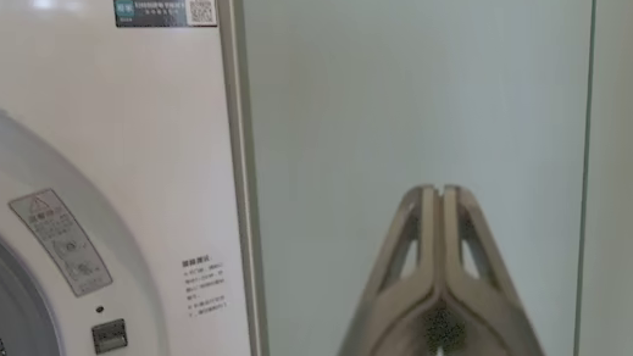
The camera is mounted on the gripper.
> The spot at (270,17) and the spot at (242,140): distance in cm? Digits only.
9.2
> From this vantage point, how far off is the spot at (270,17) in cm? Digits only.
44.3
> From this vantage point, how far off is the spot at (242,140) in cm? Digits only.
45.5
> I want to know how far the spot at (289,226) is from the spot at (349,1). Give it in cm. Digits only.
18.4
